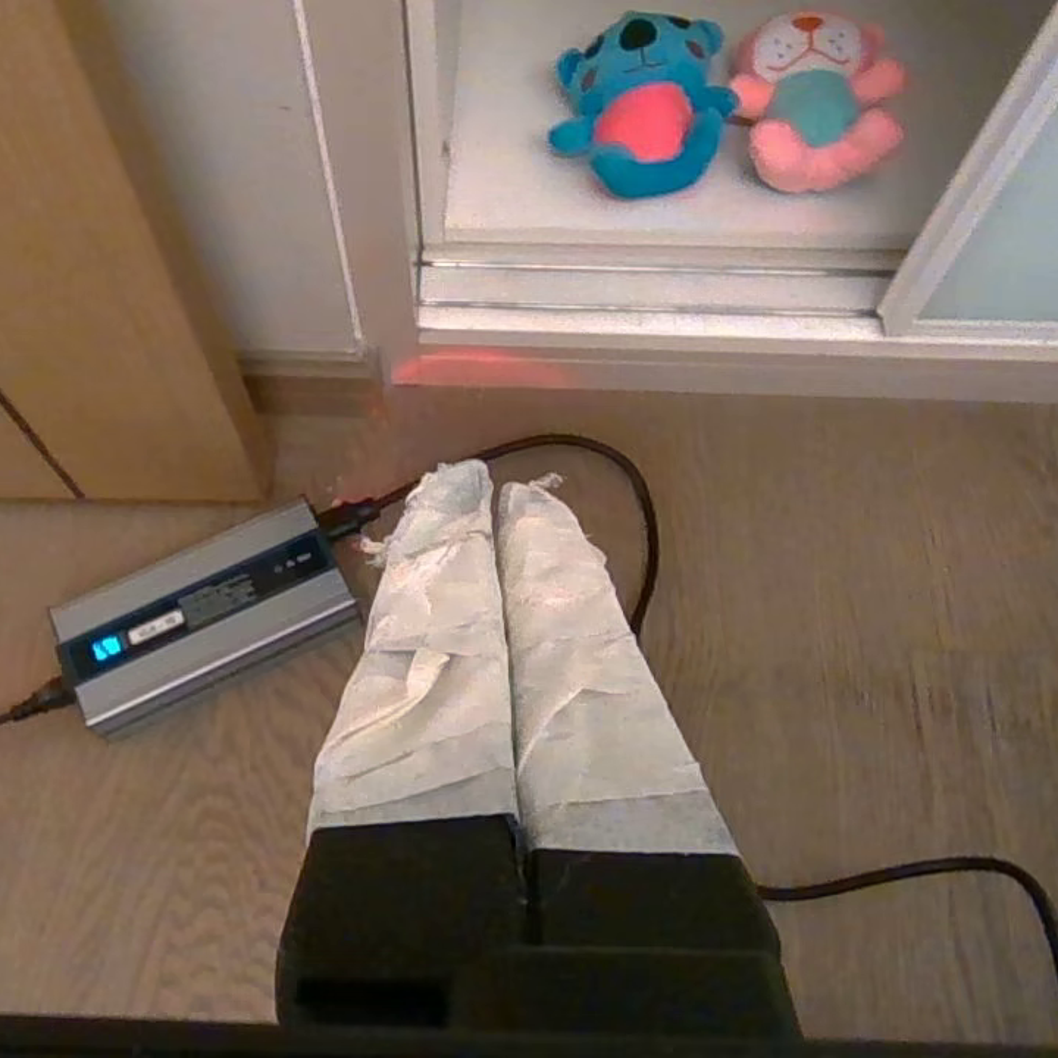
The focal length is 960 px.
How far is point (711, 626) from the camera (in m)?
0.768
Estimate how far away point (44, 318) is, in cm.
59.5
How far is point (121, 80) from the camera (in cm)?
46.7
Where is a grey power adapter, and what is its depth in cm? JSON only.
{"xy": [203, 610], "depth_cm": 75.1}
